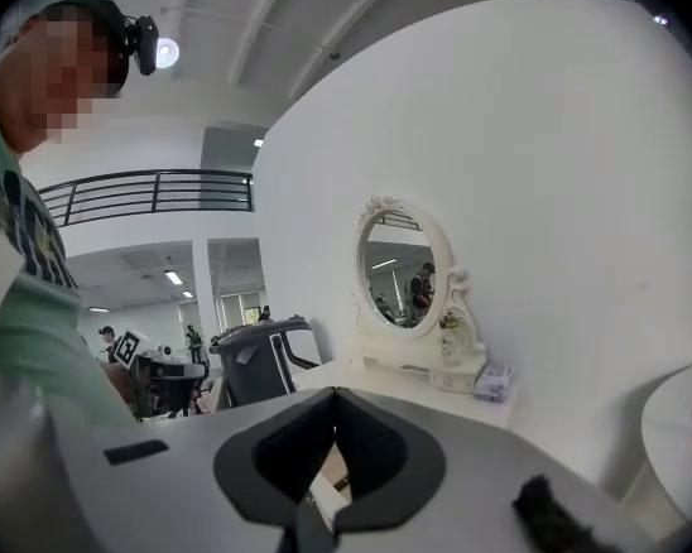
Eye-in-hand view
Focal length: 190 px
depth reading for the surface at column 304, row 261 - 1.64 m.
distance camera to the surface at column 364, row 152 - 1.00 m.
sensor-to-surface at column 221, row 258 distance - 3.42 m.
